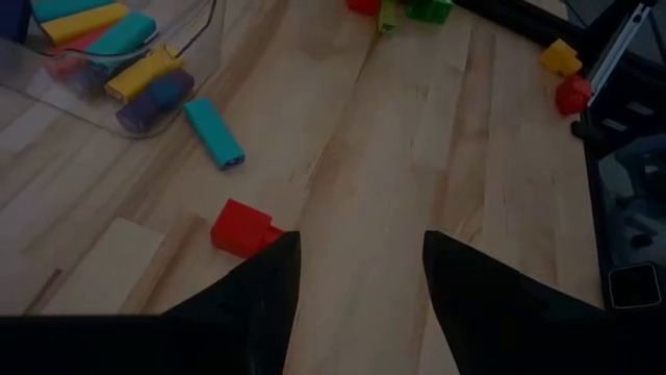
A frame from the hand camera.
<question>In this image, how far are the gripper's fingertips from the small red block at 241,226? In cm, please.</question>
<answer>17.2 cm.</answer>
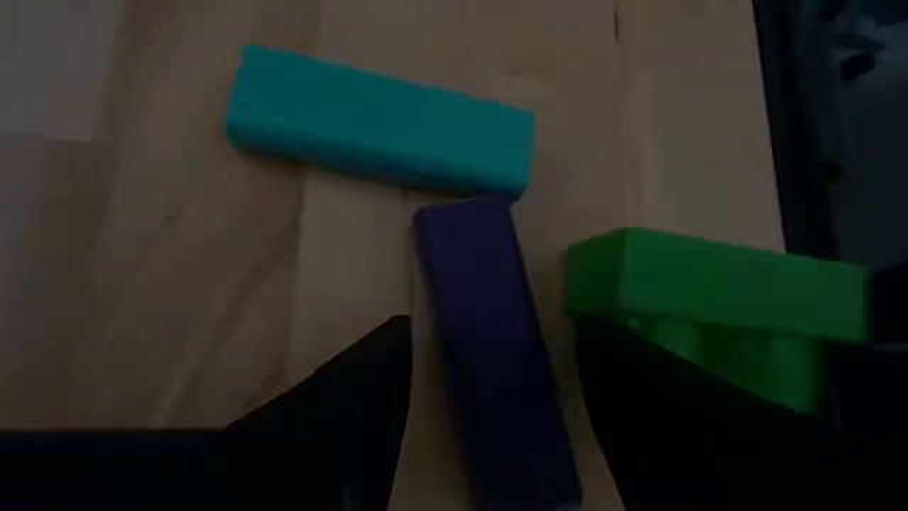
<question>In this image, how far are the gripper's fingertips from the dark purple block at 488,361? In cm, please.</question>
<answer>0.6 cm.</answer>
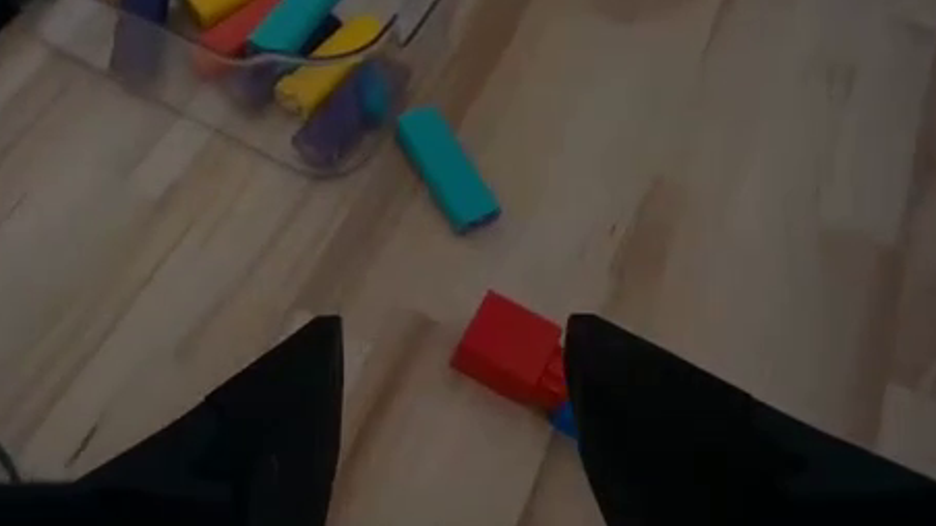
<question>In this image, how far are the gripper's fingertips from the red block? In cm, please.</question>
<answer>18.9 cm.</answer>
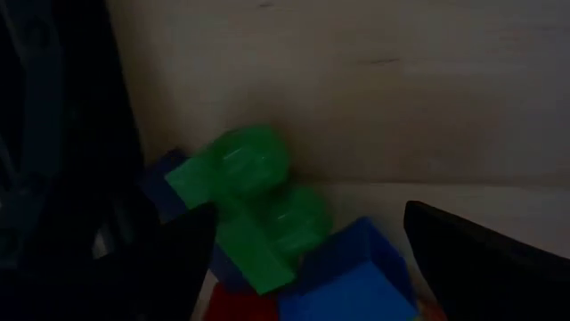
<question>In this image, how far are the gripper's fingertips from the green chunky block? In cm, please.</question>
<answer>2.6 cm.</answer>
